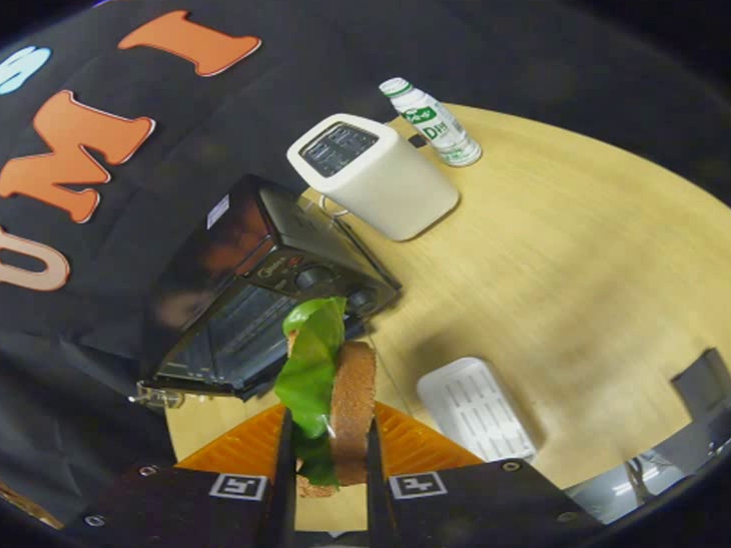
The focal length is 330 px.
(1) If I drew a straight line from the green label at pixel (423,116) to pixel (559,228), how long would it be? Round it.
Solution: 22 centimetres.
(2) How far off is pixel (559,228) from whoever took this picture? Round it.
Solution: 31 centimetres.
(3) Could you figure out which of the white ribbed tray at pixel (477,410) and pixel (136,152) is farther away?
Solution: Pixel (136,152).
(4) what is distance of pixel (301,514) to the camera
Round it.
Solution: 32 centimetres.
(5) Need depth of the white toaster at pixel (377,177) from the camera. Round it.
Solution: 34 centimetres.
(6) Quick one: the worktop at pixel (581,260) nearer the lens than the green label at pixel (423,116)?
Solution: Yes.
